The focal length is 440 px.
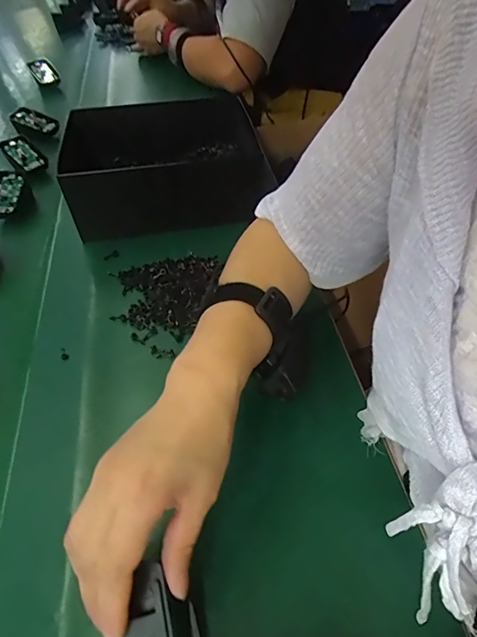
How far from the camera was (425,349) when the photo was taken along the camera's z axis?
0.209 m

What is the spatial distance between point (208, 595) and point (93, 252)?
1.276 ft

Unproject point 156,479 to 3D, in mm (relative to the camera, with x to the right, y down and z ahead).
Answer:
(-43, 85, 228)

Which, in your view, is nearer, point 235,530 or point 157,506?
point 157,506

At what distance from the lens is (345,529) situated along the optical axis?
29.8 cm

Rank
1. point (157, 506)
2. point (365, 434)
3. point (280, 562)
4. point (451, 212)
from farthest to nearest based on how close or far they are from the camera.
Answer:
point (365, 434)
point (280, 562)
point (157, 506)
point (451, 212)

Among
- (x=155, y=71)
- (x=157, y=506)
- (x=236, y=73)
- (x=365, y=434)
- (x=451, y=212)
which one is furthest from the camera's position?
(x=155, y=71)

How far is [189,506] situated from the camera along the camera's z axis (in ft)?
0.808

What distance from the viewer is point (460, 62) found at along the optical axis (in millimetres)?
200

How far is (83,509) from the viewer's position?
0.246 meters

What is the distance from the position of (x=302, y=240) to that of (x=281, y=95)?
2.560 ft

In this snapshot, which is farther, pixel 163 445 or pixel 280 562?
pixel 280 562

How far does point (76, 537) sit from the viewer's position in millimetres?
240

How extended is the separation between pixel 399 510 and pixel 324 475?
0.195 feet

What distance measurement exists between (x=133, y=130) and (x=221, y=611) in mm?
568

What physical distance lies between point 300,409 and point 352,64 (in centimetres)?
102.3

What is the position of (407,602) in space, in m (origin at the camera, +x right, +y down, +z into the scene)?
(0.110, 0.185, 0.265)

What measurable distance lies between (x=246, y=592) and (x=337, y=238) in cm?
25.8

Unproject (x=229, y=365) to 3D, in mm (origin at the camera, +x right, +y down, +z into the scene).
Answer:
(-5, 31, 282)

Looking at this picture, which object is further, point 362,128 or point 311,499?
point 311,499

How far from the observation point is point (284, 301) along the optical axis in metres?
0.342

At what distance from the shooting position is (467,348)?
0.641 ft

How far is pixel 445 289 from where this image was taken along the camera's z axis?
20.2cm
